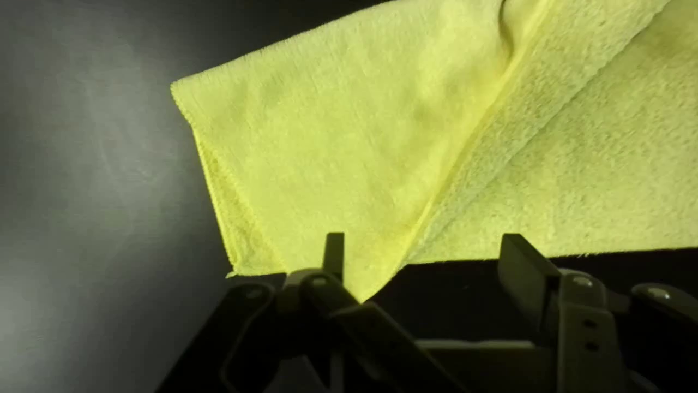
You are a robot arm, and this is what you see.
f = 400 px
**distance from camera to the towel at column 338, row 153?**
24.0 cm.

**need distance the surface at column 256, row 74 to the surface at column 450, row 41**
That's roughly 10.8 cm.

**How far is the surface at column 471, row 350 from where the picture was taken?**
Depth: 9.5 cm.

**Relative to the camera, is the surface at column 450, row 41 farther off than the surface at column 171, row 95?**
no

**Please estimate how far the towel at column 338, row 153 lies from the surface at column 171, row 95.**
My estimate is 10.6 cm.

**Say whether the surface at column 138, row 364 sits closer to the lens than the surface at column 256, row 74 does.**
no

